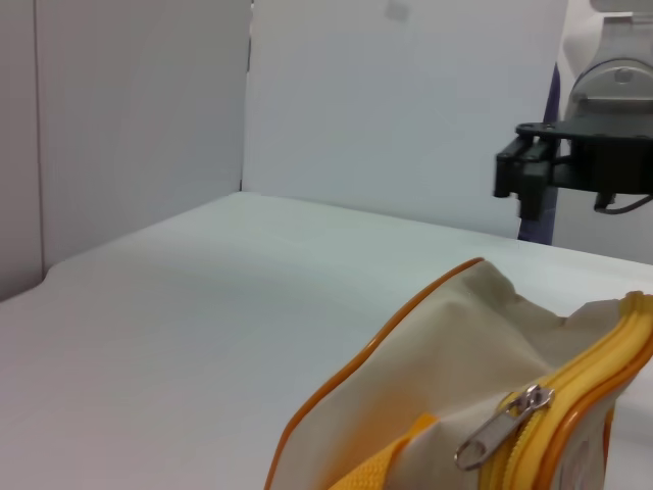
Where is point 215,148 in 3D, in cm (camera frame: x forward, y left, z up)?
(85.8, 14.3, 13.7)

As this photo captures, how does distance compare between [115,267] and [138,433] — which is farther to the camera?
[115,267]

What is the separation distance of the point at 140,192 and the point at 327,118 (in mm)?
312

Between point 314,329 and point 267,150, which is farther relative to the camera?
point 267,150

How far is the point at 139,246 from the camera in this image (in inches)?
26.39

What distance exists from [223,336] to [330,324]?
0.094 metres

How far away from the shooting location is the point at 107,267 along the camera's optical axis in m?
0.602

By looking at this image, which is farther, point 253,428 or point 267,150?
point 267,150

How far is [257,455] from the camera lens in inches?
14.19

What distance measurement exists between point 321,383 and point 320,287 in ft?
0.593

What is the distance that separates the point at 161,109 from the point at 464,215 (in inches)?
16.94

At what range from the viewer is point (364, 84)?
34.17 inches

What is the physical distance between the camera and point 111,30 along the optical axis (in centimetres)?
60.7

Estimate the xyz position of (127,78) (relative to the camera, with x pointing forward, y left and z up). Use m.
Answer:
(0.644, 0.198, 0.175)

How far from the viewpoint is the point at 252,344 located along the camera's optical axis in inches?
19.17

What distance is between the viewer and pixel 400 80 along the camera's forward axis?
0.852 metres

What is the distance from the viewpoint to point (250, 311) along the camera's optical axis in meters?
0.543

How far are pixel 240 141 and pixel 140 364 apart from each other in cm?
54.4

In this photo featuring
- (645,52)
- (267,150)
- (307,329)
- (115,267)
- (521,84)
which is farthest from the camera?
(267,150)

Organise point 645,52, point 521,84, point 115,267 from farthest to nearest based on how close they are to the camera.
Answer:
point 521,84 > point 115,267 > point 645,52

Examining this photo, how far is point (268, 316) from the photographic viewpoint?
21.18 inches

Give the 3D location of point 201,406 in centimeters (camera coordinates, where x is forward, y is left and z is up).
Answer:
(40.2, 7.6, -10.2)

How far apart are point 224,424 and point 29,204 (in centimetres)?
28.7
